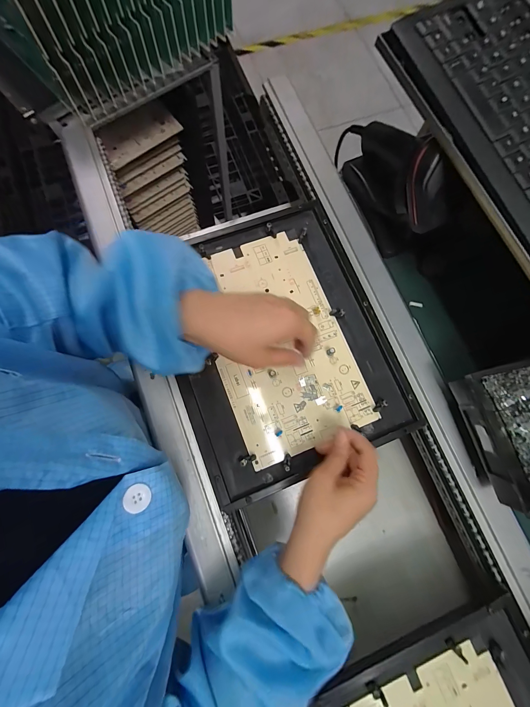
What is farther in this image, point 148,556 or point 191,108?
point 191,108

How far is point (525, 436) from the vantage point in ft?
1.163

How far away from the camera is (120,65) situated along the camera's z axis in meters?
0.456

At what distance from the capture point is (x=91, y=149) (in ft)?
1.392

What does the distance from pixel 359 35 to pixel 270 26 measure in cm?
39.1

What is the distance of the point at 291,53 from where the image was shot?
1343 mm

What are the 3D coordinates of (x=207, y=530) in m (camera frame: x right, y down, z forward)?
(-0.066, 0.202, 0.334)

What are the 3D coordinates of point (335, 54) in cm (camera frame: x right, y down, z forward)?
(31.6, -134.2, 131.1)

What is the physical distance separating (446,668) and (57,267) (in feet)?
1.928

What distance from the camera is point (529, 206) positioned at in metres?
0.257

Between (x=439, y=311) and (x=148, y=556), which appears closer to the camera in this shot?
(x=148, y=556)

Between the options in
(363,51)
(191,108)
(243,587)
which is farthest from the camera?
(363,51)

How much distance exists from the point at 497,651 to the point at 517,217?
1.478 ft

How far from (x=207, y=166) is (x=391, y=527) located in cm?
89.5

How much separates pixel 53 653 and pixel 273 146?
1.368m

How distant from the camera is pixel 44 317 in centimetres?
26.2

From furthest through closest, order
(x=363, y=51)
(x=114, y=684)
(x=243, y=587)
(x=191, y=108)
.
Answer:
(x=363, y=51), (x=191, y=108), (x=243, y=587), (x=114, y=684)

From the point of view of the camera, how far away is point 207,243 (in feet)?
1.351

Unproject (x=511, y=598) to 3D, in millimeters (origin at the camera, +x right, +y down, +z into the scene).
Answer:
(277, 276, 328)

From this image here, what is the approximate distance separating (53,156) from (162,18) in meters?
0.916

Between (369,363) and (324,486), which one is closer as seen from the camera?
(324,486)

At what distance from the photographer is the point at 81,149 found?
16.67 inches

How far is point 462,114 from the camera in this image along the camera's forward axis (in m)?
0.277
